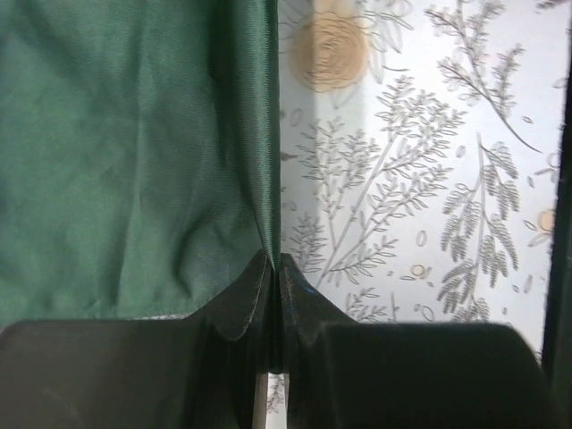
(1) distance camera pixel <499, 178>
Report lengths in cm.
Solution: 17.2 cm
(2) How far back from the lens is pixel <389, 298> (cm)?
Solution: 18.4 cm
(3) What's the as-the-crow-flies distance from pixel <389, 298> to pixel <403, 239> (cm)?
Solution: 3.2 cm
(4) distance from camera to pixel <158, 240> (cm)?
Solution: 19.4 cm
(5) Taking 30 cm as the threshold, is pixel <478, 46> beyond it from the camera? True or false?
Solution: false
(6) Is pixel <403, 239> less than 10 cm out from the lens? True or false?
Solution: false
